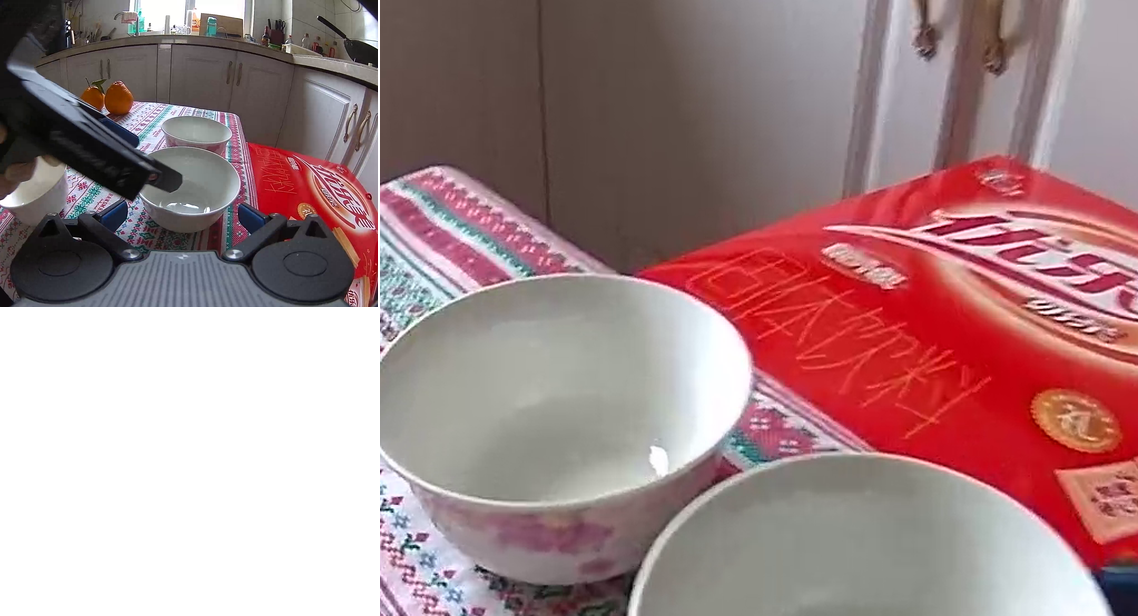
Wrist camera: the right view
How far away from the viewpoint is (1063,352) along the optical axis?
37.9 centimetres

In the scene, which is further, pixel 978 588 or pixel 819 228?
pixel 819 228

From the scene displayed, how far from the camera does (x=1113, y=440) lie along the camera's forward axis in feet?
1.084

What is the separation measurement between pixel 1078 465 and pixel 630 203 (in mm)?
876

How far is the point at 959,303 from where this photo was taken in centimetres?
40.4

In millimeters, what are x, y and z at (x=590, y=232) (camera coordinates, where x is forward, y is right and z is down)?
(1205, -245, -116)

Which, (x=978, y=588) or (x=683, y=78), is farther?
(x=683, y=78)

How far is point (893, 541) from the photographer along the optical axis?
0.692 feet

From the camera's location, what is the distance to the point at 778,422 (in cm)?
29.9

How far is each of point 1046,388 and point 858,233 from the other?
5.71 inches

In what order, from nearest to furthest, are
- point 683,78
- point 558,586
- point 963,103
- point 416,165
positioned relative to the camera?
point 558,586 < point 963,103 < point 683,78 < point 416,165

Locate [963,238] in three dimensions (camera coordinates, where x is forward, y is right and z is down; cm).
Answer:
(46.3, 11.5, -4.2)

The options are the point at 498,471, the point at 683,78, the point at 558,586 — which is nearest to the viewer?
the point at 558,586

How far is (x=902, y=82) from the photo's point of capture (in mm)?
733

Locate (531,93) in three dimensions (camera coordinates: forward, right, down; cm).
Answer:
(114.0, -32.0, -31.6)

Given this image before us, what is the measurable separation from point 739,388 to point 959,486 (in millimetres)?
67

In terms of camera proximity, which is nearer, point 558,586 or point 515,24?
point 558,586

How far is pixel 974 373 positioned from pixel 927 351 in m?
0.024

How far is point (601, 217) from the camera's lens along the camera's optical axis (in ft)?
3.848

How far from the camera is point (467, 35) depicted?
101.7 centimetres

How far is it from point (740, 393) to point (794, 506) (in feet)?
0.121

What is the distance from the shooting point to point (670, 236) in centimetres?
107.8

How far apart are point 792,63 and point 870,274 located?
0.464 meters
